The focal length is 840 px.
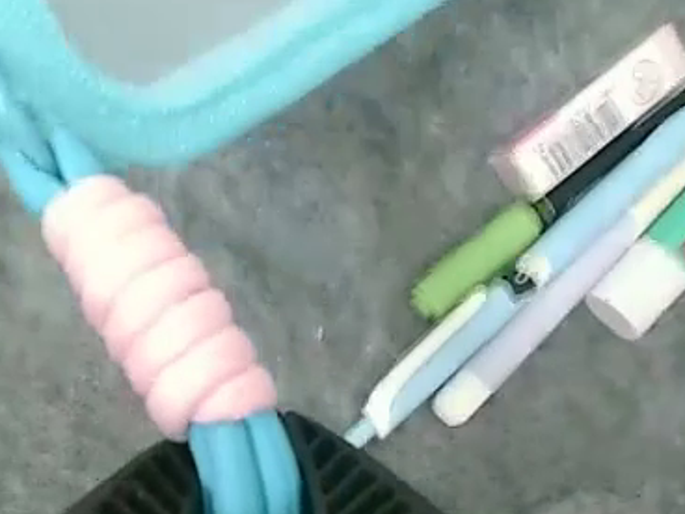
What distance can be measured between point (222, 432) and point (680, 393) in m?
0.190

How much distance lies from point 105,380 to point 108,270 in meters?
0.121

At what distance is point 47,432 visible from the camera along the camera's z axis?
0.737 ft

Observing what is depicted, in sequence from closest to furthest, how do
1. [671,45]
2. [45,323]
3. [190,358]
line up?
[190,358] → [45,323] → [671,45]

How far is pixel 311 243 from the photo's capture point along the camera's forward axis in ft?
0.782

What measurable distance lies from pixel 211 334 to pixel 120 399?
122 millimetres

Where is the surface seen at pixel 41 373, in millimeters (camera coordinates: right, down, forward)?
(-81, 32, 225)

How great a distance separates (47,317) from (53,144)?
0.372 ft

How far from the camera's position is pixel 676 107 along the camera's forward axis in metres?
0.258

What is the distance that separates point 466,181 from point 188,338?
14.7 centimetres

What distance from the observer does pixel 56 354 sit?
8.87 inches

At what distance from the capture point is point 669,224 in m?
0.255

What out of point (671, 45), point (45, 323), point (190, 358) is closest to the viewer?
point (190, 358)

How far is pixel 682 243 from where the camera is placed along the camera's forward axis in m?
0.254

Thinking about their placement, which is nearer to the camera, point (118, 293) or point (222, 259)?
point (118, 293)

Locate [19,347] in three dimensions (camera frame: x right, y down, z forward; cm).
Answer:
(-8.7, 2.4, 22.4)

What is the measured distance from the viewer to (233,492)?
11.1cm

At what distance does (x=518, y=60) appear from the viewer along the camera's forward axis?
0.250m

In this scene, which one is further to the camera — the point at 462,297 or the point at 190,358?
the point at 462,297

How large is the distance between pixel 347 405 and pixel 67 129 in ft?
0.447

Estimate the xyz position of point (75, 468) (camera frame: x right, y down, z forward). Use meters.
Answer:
(-0.073, 0.058, 0.226)

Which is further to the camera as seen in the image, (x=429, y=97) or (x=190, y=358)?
(x=429, y=97)

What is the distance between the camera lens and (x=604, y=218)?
25.0 cm
